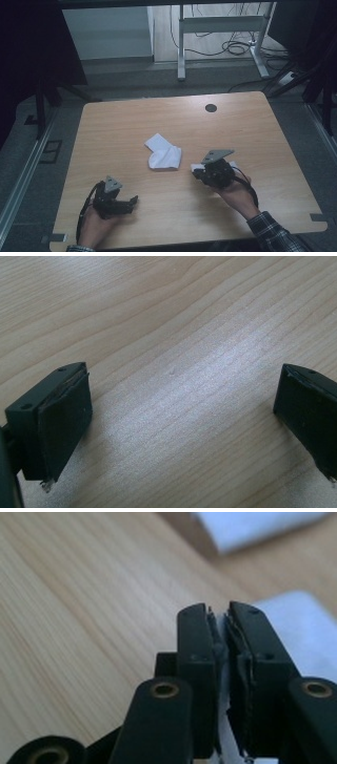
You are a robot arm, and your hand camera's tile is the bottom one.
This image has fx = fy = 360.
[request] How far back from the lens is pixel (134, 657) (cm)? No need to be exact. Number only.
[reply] 17
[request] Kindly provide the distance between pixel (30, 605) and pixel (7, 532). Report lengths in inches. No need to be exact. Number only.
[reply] 2
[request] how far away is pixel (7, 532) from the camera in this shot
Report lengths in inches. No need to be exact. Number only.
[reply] 8
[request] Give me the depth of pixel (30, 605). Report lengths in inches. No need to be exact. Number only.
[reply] 8
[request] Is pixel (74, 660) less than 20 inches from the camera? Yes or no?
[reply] yes
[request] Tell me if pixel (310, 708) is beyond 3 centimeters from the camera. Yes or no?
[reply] yes
